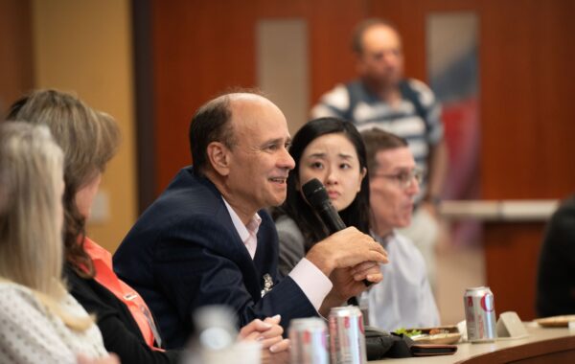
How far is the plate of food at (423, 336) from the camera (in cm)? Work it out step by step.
Edges: (395, 334), (460, 334)
Actual size ≈ 17.3 cm
Apparent size = 460 - 395 = 65 px
Focal length ≈ 2050 px
Distance = focal length · actual size / apparent size = 2050 · 17.3 / 65 = 545.6 cm
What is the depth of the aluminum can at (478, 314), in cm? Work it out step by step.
Edges: (477, 286), (482, 341)
Actual size ≈ 14.6 cm
Apparent size = √((482 - 477)² + (341 - 286)²) = 55 px
Distance = focal length · actual size / apparent size = 2050 · 14.6 / 55 = 544.2 cm
